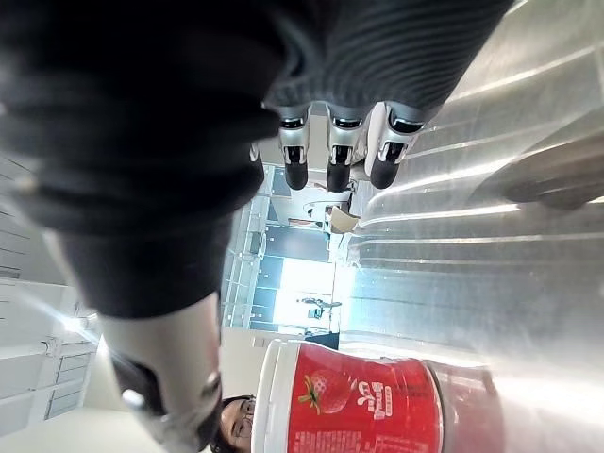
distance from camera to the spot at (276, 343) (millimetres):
141
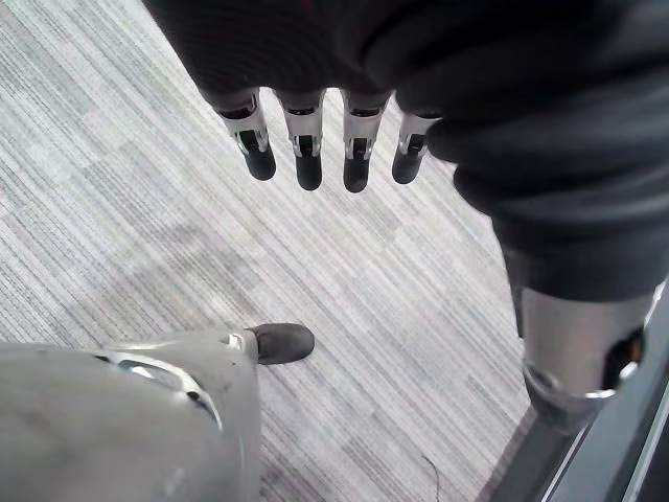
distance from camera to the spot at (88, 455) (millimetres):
99
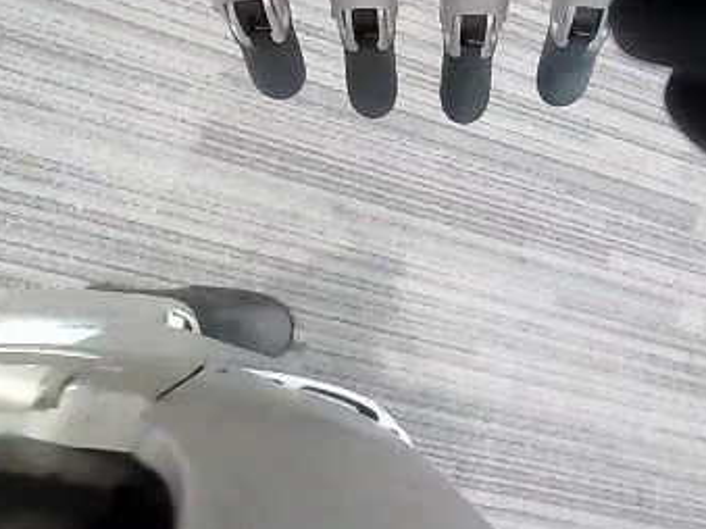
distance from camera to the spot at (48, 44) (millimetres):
571
